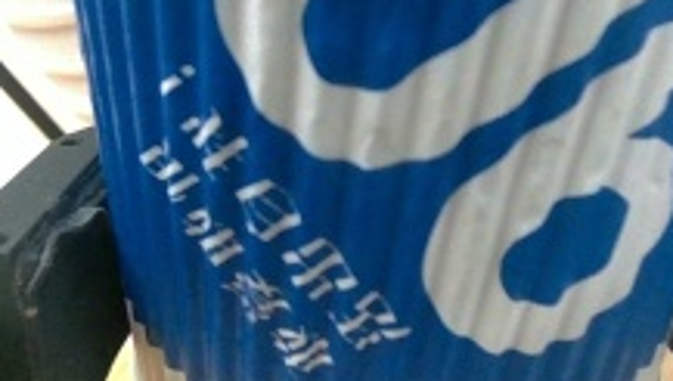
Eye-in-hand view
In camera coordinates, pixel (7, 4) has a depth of 0.14 meters.
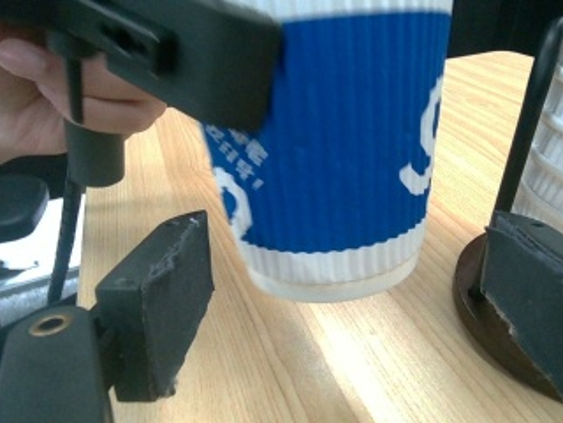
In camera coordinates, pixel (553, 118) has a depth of 0.12 meters.
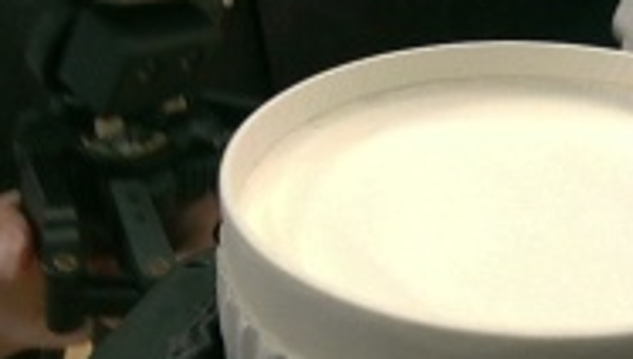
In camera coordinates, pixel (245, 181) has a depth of 0.08 meters.
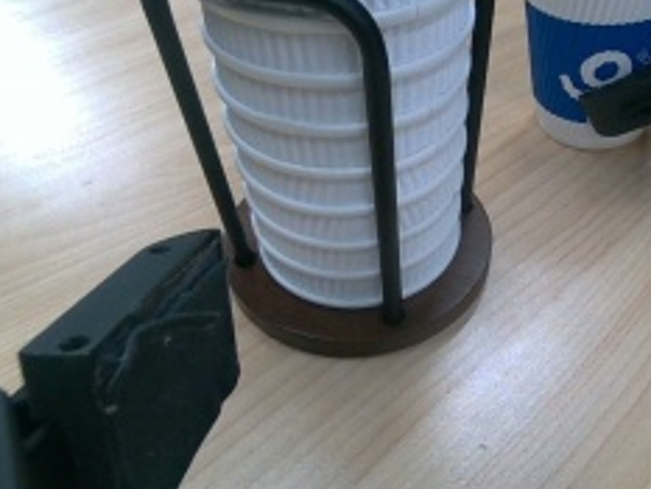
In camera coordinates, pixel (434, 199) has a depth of 0.20 meters.
